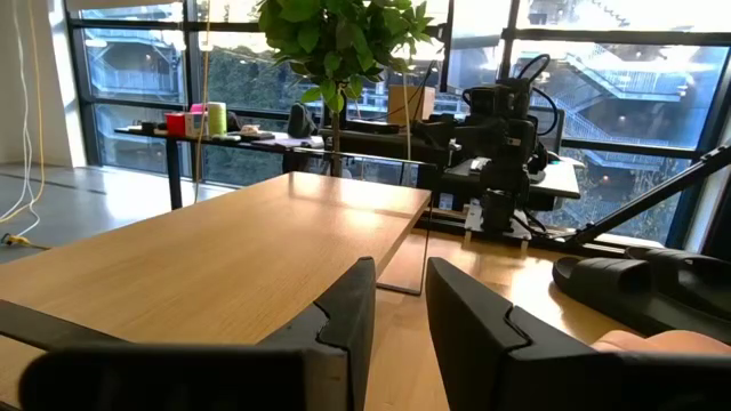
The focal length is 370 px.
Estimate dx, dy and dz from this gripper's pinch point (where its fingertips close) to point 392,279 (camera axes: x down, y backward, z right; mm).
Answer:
(87, -446, 25)

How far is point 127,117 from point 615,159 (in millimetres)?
4768

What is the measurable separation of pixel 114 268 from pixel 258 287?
0.08 metres

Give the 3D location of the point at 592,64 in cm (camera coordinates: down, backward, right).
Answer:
(-105.1, -267.3, 163.1)

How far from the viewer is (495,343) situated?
0.202 feet

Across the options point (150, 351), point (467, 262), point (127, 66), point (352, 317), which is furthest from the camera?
point (127, 66)

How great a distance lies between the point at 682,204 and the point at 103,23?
5594mm

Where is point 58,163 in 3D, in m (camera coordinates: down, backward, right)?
(-0.519, -4.256, -3.608)

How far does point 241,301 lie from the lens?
18.3cm

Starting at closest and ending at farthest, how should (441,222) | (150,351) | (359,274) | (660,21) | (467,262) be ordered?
(150,351) < (359,274) < (467,262) < (441,222) < (660,21)

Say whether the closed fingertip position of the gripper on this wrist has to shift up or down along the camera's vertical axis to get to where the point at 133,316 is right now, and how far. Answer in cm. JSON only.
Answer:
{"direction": "down", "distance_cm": 2.9}

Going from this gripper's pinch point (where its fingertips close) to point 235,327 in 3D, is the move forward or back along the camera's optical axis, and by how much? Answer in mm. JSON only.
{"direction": "forward", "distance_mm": 53}

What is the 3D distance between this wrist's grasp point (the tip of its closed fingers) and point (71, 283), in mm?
178

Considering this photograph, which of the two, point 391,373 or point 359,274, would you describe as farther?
point 391,373

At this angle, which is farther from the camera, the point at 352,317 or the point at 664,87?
the point at 664,87

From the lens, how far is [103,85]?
13.229 feet

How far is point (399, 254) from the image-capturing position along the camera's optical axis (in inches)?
25.71

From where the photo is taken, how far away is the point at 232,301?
18.2 cm

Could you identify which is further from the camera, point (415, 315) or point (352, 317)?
point (415, 315)

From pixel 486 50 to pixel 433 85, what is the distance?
1.39 metres

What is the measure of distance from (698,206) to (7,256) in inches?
190.07

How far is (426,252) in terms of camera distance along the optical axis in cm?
66.1

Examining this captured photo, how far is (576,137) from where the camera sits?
9.292ft

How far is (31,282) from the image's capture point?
182mm

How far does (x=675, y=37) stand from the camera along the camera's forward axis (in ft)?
8.13

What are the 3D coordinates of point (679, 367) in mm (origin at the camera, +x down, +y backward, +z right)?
(15, -36, 30)

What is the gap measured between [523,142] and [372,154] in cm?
72.8
